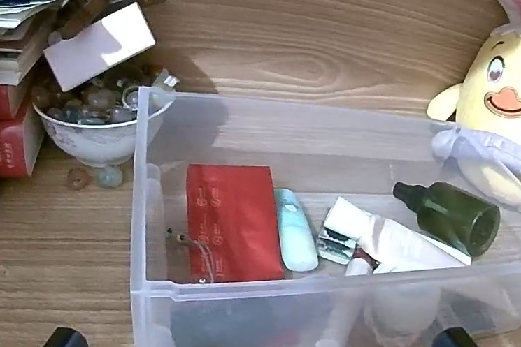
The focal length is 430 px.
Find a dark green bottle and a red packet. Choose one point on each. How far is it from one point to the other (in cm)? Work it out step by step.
Dark green bottle: at (461, 219), depth ≈ 27.6 cm
Red packet: at (231, 204), depth ≈ 26.8 cm
Offset in the image plane ≈ 15.8 cm
Depth offset = 27.6 − 26.8 = 0.8 cm
Total distance = √(offset in the image plane² + depth offset²) = √(15.8² + 0.8²) = 15.8 cm
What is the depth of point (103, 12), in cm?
25.9
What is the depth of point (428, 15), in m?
0.378
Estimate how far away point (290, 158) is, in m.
0.314
